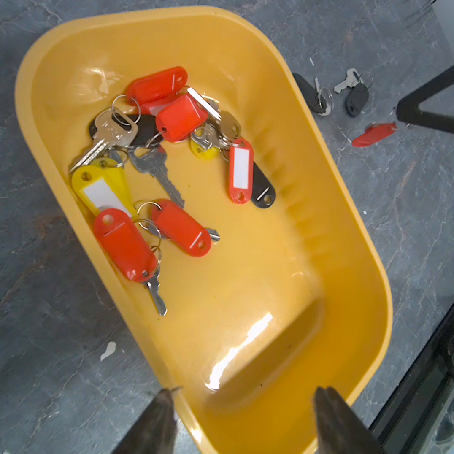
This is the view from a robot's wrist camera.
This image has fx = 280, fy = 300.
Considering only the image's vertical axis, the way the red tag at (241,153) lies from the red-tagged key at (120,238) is up.
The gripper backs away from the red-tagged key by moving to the right.
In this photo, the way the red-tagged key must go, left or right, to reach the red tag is right.
